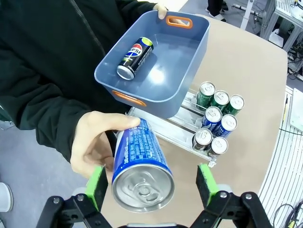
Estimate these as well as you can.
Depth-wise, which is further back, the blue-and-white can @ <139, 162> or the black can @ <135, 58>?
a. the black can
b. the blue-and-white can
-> a
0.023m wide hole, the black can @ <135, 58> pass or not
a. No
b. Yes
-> a
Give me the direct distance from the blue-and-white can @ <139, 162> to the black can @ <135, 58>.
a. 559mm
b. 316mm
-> b
